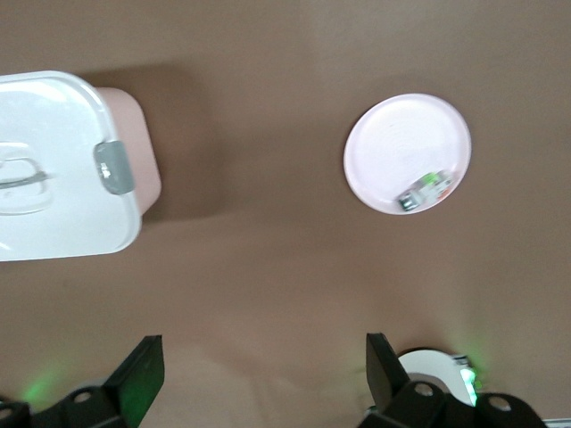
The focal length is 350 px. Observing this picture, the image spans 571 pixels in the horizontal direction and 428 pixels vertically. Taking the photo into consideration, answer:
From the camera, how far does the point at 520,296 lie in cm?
61.7

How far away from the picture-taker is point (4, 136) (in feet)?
1.393

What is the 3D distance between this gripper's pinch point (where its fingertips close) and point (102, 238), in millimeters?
388

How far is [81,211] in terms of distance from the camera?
0.454 metres

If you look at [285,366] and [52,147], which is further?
[285,366]

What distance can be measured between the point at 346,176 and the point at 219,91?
24.0 centimetres

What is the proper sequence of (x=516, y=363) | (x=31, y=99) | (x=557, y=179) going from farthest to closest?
(x=516, y=363)
(x=557, y=179)
(x=31, y=99)

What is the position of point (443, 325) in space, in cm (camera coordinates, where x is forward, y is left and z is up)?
(65.7, -29.9, -21.2)

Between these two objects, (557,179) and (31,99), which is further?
(557,179)

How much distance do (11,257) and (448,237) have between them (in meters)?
0.681

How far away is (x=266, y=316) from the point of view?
688 mm

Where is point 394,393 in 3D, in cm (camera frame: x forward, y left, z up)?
(11.2, -3.5, -5.8)

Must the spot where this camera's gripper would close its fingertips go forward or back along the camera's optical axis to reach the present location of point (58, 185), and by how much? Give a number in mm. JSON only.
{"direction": "forward", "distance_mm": 279}

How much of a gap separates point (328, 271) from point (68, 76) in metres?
0.486

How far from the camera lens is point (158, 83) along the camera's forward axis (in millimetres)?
535

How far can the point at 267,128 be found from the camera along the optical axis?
546mm

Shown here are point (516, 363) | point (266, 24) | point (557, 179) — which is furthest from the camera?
point (516, 363)

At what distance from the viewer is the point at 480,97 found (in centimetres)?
49.9

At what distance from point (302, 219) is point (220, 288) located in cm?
21.9

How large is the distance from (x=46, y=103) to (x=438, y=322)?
2.326 feet

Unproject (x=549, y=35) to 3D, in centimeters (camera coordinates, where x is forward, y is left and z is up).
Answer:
(46.1, -35.1, 24.2)

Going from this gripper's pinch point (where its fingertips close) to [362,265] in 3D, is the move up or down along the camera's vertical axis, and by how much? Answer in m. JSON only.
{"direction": "down", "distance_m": 0.030}

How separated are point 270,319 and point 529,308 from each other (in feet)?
1.580

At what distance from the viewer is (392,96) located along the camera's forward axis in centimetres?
51.0

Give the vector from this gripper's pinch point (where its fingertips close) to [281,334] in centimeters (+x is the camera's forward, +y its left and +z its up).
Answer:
(53.8, 0.2, -18.4)

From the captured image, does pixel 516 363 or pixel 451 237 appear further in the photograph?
pixel 516 363

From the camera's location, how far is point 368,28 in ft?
1.570
